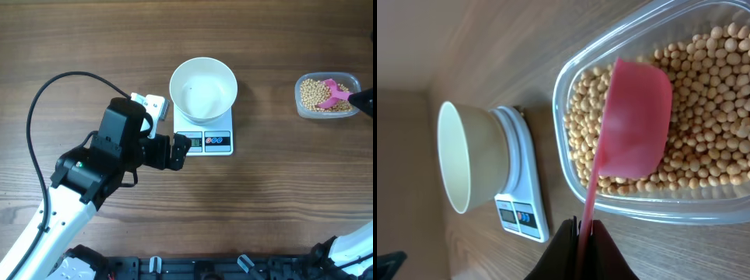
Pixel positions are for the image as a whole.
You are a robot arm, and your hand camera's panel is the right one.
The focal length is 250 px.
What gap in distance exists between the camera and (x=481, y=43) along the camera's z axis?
0.53 metres

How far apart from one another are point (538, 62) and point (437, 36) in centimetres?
46.6

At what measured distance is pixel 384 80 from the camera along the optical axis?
3.017 ft

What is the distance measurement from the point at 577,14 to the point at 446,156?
32.4cm

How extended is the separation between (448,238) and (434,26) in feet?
2.54

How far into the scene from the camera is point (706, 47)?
0.14 metres

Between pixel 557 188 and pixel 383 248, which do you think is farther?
pixel 383 248

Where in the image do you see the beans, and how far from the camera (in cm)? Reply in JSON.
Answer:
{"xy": [726, 140], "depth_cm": 13.8}

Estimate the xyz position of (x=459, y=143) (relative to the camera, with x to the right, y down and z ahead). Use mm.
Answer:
(-181, 6, 457)

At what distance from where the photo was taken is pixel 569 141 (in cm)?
20.4

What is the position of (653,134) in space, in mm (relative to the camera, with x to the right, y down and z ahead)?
(48, -3, 131)

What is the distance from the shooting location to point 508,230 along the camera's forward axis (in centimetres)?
47.4

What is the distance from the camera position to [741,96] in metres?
0.14

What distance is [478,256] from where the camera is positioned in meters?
0.71

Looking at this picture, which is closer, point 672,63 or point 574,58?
point 672,63

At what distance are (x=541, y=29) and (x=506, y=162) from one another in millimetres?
191

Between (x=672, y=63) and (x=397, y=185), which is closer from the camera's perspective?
(x=672, y=63)

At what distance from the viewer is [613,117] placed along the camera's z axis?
126 millimetres
